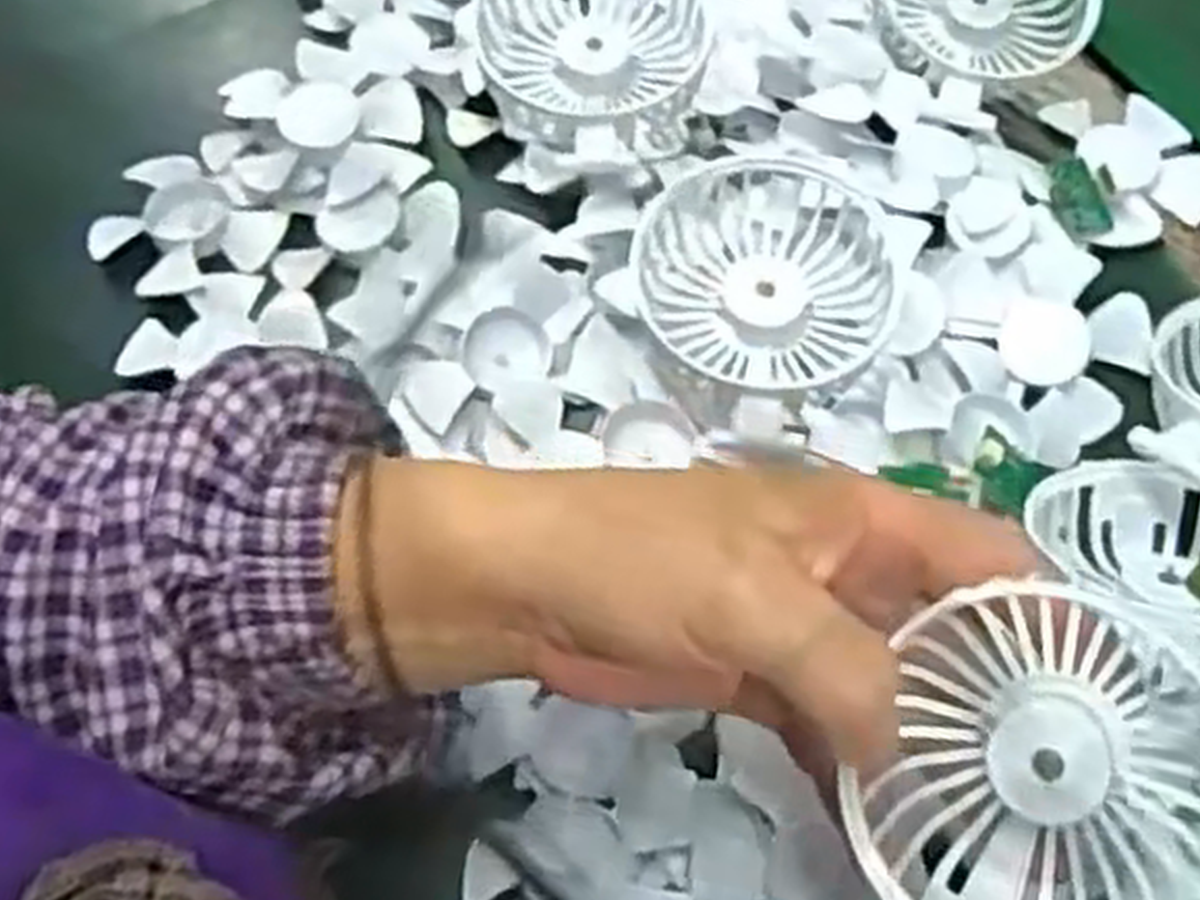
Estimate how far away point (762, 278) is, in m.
0.476
